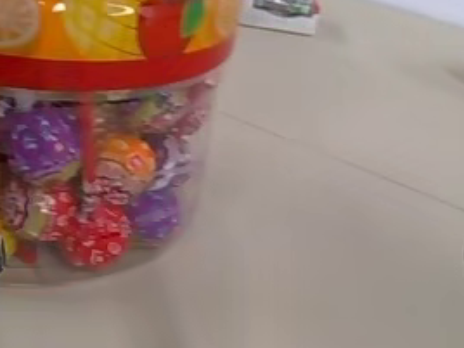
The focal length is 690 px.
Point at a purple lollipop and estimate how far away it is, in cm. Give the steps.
Location: (38, 135)
Edge pixels: (5, 149), (78, 138)
Size in pixels = √((78 - 5)² + (149 - 138)²) = 74 px
Physical size ≈ 2.3 cm
Depth = focal length · physical size / size in pixels = 690 · 2.3 / 74 = 21.4 cm
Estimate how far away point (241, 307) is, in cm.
24.3
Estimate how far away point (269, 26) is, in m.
0.555
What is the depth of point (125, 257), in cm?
25.5
